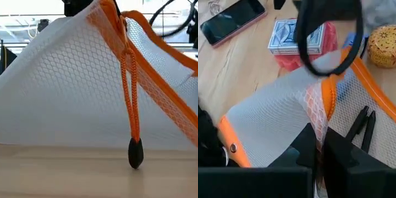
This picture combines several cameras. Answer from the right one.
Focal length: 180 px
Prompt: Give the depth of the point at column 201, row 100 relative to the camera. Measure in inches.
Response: 13.8

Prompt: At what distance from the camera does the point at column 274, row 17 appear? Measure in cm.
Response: 40.5

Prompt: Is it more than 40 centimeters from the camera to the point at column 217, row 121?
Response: Nope.

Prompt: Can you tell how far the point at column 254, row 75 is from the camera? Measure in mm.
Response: 343

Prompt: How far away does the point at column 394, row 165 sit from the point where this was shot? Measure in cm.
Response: 21.6

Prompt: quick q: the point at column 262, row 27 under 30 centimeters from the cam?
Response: Nope.

